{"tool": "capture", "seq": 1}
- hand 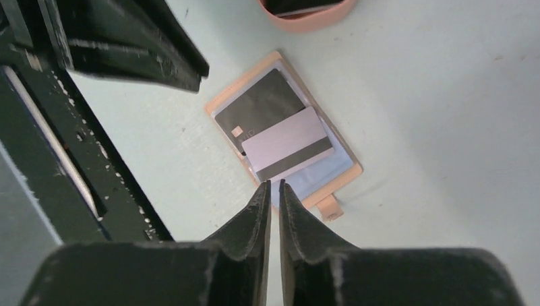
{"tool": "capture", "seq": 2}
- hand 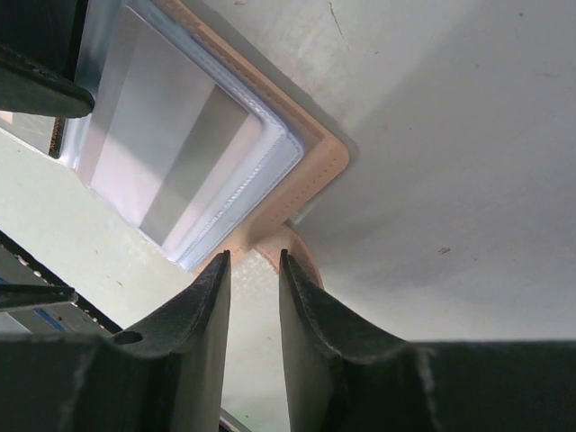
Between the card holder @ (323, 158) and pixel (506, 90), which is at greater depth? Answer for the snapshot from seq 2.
The card holder @ (323, 158).
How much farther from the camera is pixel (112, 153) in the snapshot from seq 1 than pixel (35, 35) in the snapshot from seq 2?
24.2 centimetres.
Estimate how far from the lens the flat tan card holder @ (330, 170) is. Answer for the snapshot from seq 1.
29.9 centimetres.
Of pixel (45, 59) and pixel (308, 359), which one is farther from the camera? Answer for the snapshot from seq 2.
Pixel (45, 59).
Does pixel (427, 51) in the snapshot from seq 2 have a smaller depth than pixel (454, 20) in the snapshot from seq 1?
Yep.
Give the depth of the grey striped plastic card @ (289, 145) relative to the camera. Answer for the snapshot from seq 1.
30.5 centimetres.
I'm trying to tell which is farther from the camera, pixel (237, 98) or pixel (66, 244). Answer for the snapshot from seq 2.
Pixel (66, 244).
